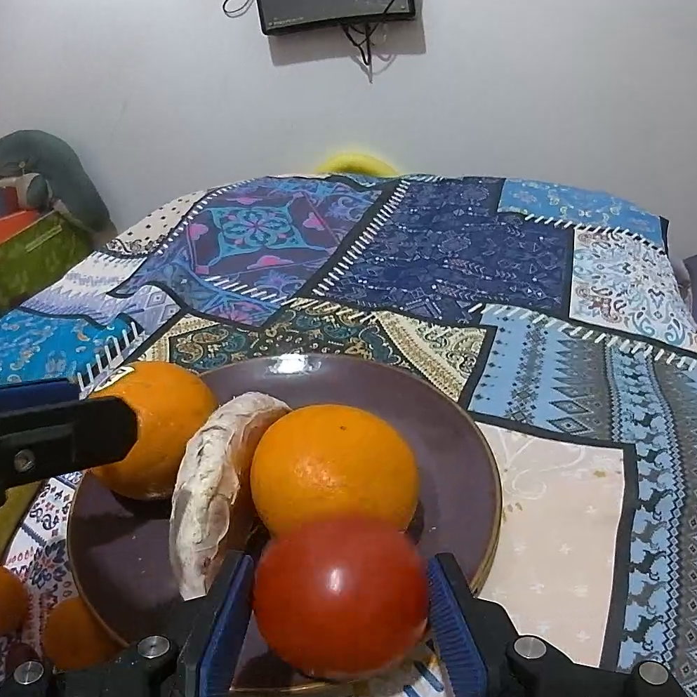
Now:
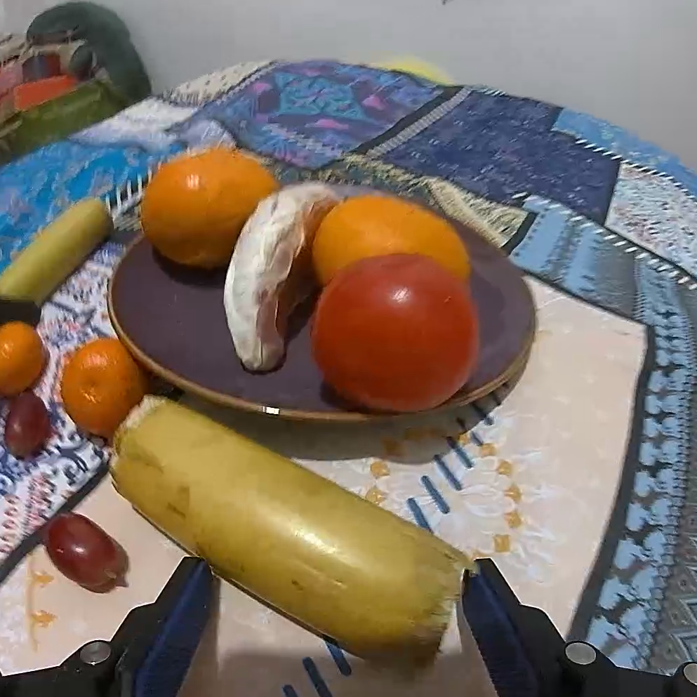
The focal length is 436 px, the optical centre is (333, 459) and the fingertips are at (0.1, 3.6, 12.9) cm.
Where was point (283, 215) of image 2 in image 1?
[210, 467]
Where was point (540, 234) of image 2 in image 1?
[502, 357]
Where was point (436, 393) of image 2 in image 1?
[388, 658]
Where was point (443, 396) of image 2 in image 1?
[397, 656]
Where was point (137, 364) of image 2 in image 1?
[103, 631]
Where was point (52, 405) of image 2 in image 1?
[43, 647]
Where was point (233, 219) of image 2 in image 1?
[166, 459]
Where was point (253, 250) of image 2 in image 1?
[187, 516]
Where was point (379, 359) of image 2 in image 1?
[325, 642]
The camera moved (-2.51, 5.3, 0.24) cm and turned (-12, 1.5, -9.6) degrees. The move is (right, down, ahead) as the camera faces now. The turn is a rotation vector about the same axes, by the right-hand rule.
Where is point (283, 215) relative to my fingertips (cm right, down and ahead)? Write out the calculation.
Same point in image 1: (210, 467)
Lens distortion: too large to triangulate
Depth by eye ≈ 13.9 cm
Right of the camera ≈ -1.8 cm
Down from the camera ≈ -8.8 cm
From the fingertips = (right, down, depth) - fingertips = (-1.8, -8.8, 13.9) - (0.1, 3.6, 12.9) = (-1.9, -12.4, 1.0) cm
Between the fingers? no
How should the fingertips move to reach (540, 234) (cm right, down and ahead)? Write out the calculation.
Same point in image 1: (502, 357)
Lens distortion: too large to triangulate
Depth by eye ≈ 24.7 cm
Right of the camera ≈ 14.3 cm
Down from the camera ≈ -15.6 cm
From the fingertips = (right, down, depth) - fingertips = (14.3, -15.6, 24.7) - (0.1, 3.6, 12.9) = (14.2, -19.2, 11.8) cm
Between the fingers? no
